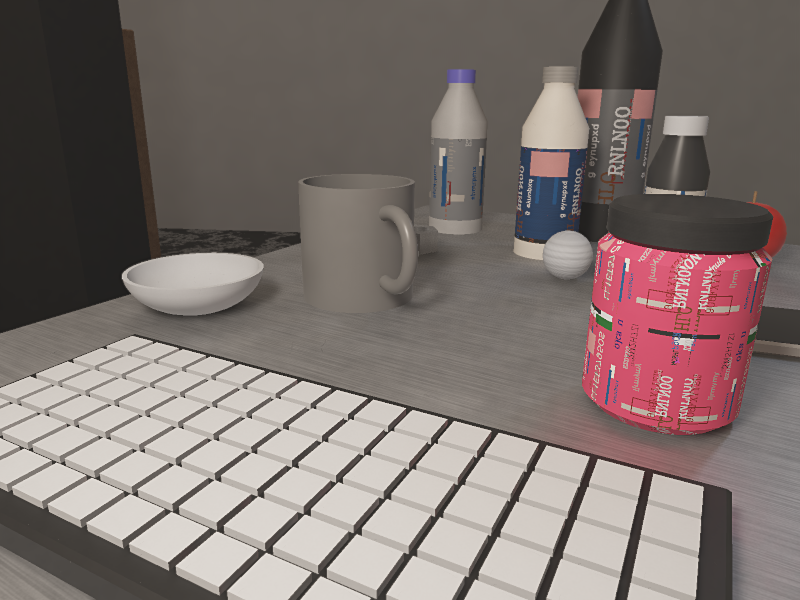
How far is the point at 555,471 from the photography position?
0.213 metres

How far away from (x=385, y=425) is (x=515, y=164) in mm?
3575

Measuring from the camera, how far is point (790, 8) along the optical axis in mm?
3238

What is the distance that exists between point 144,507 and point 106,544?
1.5cm

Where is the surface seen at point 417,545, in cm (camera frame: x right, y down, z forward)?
(0.5, 7.4, 18.1)

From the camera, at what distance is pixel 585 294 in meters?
0.459

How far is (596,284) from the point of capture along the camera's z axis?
0.279 m

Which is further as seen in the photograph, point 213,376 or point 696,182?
point 696,182

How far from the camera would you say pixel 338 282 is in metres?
0.410

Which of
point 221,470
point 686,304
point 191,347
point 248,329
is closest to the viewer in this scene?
point 221,470

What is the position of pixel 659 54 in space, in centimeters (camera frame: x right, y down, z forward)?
(24.9, -23.5, 57.6)

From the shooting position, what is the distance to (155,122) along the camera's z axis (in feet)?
12.358

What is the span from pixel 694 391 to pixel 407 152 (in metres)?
3.549

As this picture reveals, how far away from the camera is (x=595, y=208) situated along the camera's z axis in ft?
2.022

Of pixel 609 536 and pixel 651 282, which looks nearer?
pixel 609 536

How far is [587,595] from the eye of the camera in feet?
0.525

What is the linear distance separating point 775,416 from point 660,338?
86mm

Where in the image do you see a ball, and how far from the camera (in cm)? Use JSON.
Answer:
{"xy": [567, 255], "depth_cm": 47.4}
